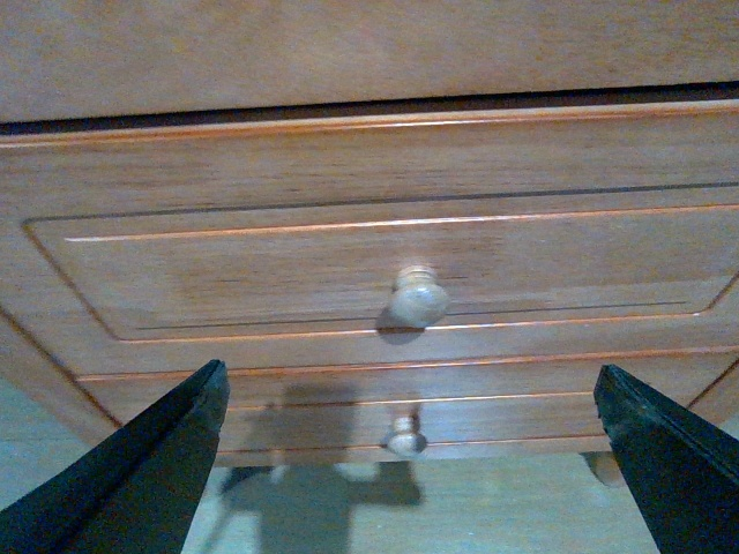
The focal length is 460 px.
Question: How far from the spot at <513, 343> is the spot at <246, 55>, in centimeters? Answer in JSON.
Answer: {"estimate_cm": 16.9}

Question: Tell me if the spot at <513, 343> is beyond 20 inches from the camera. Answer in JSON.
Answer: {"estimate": false}

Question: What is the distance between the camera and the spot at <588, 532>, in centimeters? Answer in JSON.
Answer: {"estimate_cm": 40.5}

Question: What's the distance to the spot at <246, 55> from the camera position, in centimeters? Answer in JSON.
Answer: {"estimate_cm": 12.4}

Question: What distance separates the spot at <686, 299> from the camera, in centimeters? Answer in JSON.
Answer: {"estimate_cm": 20.1}

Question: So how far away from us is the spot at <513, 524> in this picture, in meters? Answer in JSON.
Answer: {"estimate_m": 0.413}

